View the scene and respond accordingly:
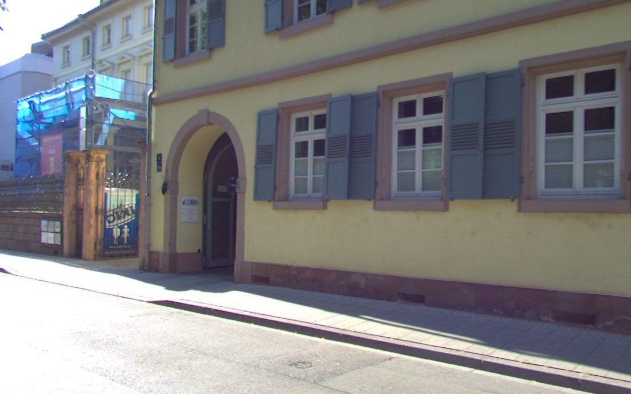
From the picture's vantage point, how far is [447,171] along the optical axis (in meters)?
7.67

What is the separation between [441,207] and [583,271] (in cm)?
228

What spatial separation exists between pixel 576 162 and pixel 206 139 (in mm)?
9343

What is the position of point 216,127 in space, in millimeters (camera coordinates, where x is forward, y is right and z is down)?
(12628, -2407, -1676)

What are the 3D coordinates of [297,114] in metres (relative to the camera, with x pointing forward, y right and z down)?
(10.47, -0.34, -1.68)

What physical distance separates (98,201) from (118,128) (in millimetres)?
7233

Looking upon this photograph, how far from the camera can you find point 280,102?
10.5 meters

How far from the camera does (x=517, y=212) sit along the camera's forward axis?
6870 mm

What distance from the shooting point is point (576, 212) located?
631 centimetres

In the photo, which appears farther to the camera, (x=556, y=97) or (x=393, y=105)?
(x=393, y=105)

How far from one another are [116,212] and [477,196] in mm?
13317

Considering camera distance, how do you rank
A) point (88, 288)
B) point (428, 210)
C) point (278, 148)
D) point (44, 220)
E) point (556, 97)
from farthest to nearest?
point (44, 220)
point (88, 288)
point (278, 148)
point (428, 210)
point (556, 97)

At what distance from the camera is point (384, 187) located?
8626mm

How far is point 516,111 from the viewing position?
6877mm

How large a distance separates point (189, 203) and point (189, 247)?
1.13 metres

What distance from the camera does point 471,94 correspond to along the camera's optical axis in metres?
7.36

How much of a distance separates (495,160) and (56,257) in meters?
16.0

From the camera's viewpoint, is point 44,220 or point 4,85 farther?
point 4,85

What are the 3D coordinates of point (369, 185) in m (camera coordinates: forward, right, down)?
(8.68, 0.97, -0.19)

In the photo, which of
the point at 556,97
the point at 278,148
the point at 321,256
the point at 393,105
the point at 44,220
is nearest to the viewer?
the point at 556,97

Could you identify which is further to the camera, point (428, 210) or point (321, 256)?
point (321, 256)

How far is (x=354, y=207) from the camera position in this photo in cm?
899

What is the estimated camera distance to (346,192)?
898 centimetres
